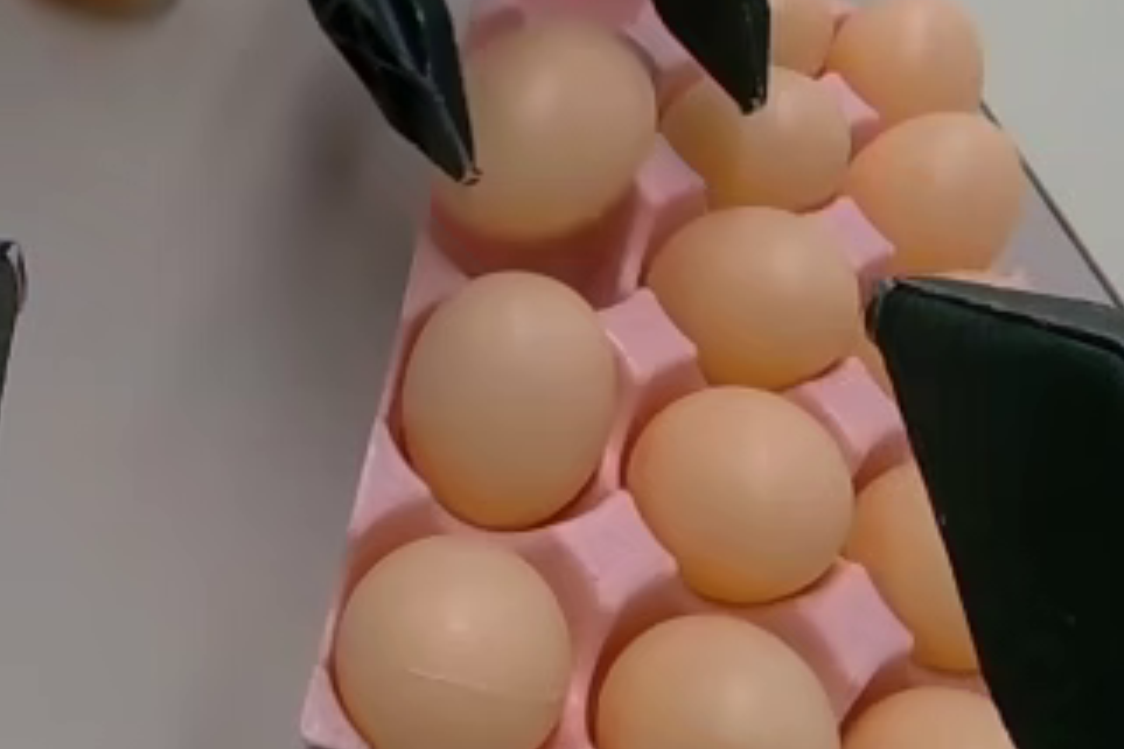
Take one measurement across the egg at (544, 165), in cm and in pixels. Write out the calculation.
Real span ≈ 5.0 cm
Opposite edges: (525, 243), (580, 22)
Apparent span = √((580 − 525)² + (243 − 22)²) = 228 px
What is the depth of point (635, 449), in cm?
26.0
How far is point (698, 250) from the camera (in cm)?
28.0
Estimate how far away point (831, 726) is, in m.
0.220
